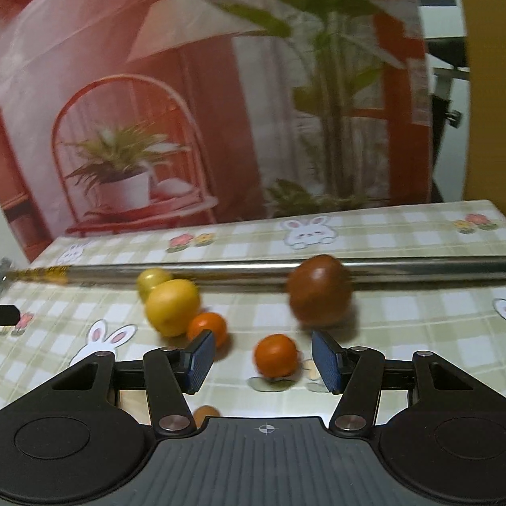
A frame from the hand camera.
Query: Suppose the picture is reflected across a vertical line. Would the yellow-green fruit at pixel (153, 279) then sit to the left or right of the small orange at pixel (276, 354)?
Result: right
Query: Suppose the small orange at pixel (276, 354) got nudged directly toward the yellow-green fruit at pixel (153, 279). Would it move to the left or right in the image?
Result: left
